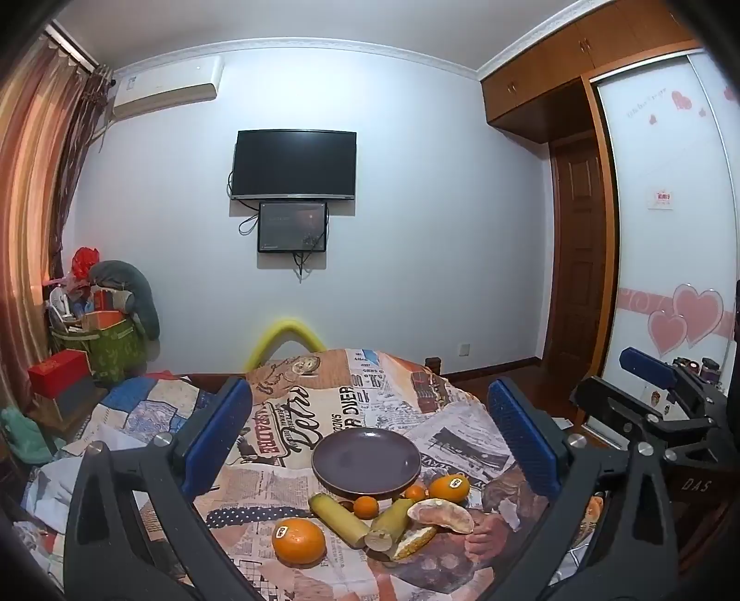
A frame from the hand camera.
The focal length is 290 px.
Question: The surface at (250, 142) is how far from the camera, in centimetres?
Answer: approximately 138 cm

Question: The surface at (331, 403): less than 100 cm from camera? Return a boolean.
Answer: true

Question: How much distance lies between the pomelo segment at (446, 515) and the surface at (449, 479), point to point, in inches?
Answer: approximately 2 in

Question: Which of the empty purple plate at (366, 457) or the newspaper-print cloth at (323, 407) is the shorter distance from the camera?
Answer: the empty purple plate

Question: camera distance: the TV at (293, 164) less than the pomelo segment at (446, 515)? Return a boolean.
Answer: false

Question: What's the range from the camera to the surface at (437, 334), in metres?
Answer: approximately 1.97 m

